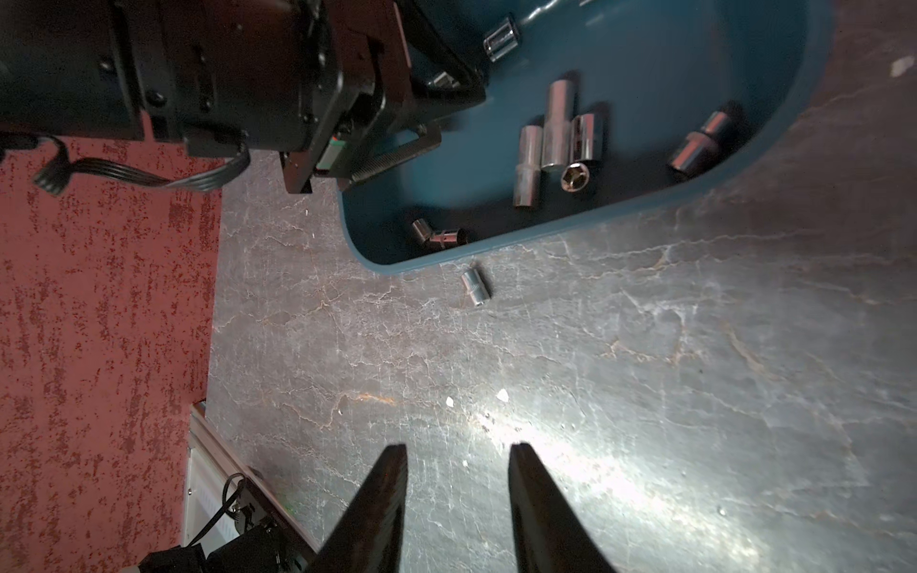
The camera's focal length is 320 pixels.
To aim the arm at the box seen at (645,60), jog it 11 centimetres right and 11 centimetres up.
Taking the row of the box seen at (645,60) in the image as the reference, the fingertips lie below it.
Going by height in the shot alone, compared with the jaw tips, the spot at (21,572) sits lower.
